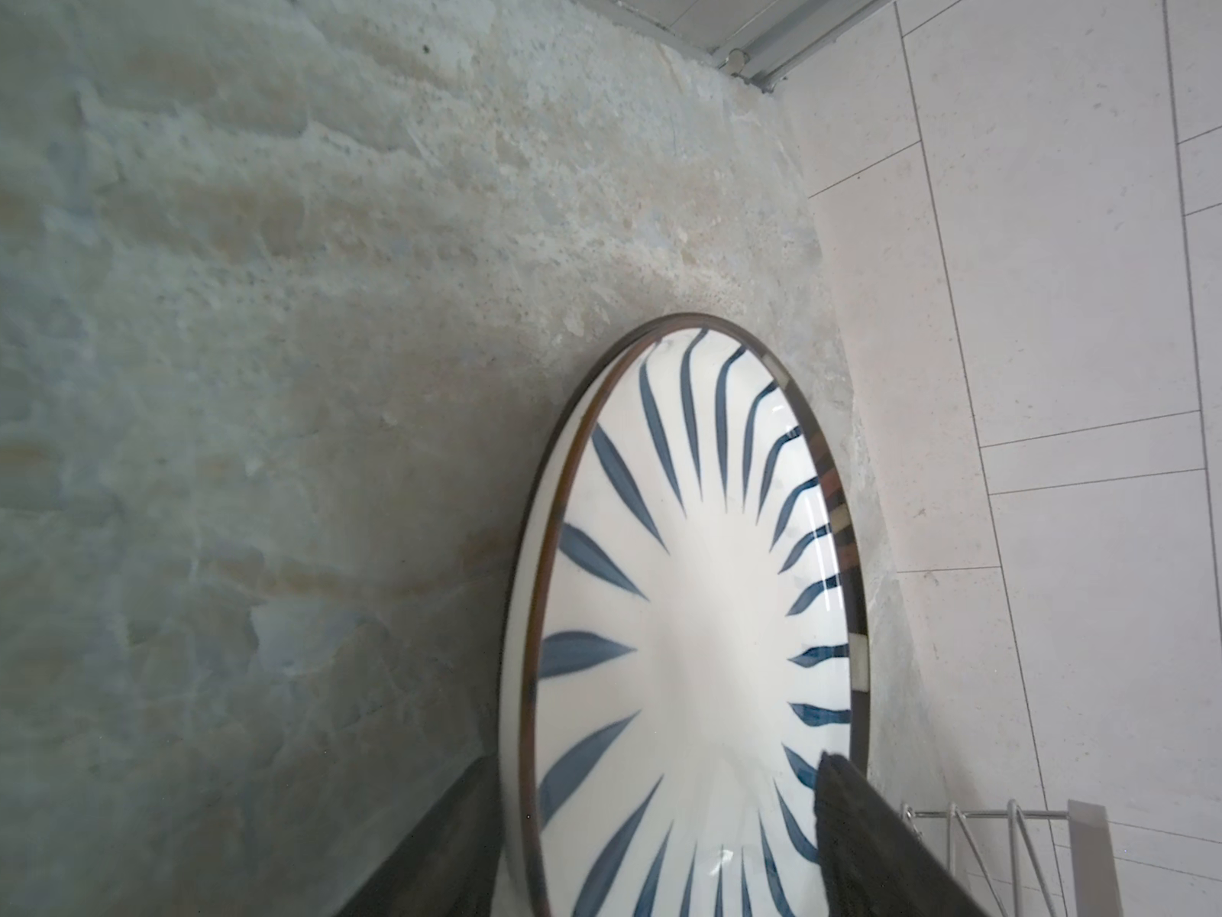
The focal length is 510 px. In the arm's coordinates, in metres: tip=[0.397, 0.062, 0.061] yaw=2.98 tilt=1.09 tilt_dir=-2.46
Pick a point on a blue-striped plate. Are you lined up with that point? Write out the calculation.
Blue-striped plate: pixel (705, 594)
Where the gripper would land if lowered straight down: (572, 768)
Error right in the picture ≈ 0.065 m
Error up in the picture ≈ 0.037 m
Picture right, in the arm's axes = (cos(yaw), sin(yaw)) = (cos(2.98), sin(2.98)) = (-0.987, 0.161)
Picture up, in the arm's axes = (-sin(yaw), cos(yaw)) = (-0.161, -0.987)
Move = error right · picture right + error up · picture up = 0.065 · (-0.987, 0.161) + 0.037 · (-0.161, -0.987) = (-0.070, -0.026) m
New position = tip + move = (0.397, 0.062) + (-0.070, -0.026) = (0.327, 0.036) m
Length of the move = √((-0.070)² + (-0.026)²) = 0.075 m
Lined up (within 0.02 m)? 0.075 ≥ 0.02, so no
